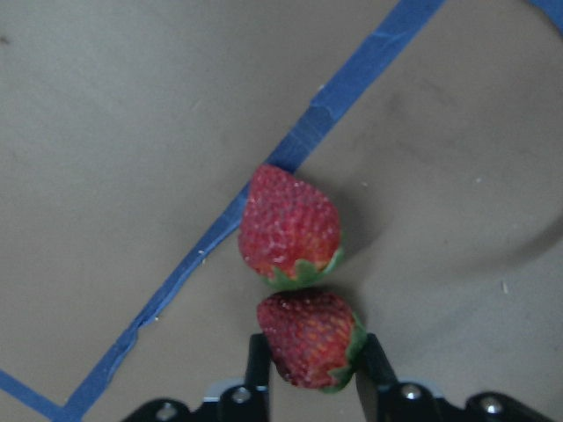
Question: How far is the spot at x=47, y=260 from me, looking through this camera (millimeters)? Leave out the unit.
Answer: 153

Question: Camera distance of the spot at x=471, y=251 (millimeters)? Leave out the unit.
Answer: 140

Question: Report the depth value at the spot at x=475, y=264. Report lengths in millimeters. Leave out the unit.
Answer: 141

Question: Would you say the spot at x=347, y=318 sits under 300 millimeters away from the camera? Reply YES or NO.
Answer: YES

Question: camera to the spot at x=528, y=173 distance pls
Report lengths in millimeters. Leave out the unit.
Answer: 130

